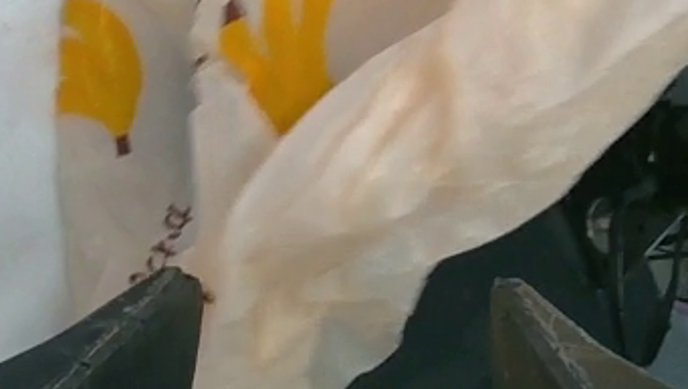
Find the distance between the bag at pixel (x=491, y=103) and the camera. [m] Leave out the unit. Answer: 0.164
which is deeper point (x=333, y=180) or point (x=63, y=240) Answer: point (x=63, y=240)
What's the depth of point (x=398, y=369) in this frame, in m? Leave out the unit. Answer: 0.390
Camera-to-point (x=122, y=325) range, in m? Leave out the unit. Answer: 0.113
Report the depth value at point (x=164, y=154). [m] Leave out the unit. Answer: 0.321
